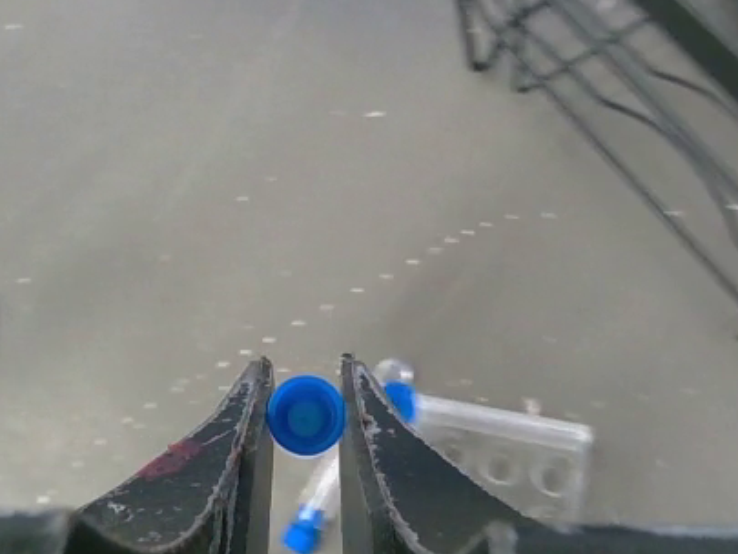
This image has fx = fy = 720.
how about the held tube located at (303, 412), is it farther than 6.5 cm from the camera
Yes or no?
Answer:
Yes
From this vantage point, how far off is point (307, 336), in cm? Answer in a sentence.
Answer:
Seen from the camera, point (307, 336) lies at a depth of 32.1 cm.
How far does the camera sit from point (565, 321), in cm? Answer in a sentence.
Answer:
In this image, the depth of point (565, 321) is roughly 30.4 cm.
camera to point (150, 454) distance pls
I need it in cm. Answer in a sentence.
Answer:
As far as I can tell, point (150, 454) is 31.4 cm from the camera.
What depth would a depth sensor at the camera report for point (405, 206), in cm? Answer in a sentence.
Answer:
Relative to the camera, point (405, 206) sits at a depth of 33.5 cm.
